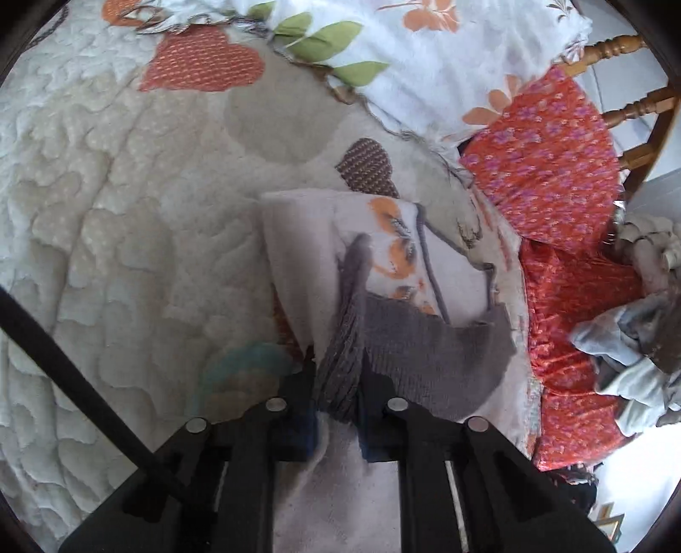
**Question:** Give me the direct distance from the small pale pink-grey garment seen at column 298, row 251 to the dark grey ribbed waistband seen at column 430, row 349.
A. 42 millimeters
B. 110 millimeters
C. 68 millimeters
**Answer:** B

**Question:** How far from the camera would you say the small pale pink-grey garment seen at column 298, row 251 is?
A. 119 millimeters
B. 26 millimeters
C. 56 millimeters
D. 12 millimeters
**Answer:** A

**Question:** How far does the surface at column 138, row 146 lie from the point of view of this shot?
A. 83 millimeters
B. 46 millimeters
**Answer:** A

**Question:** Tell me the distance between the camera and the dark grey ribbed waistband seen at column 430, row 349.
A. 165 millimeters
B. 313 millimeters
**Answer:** A

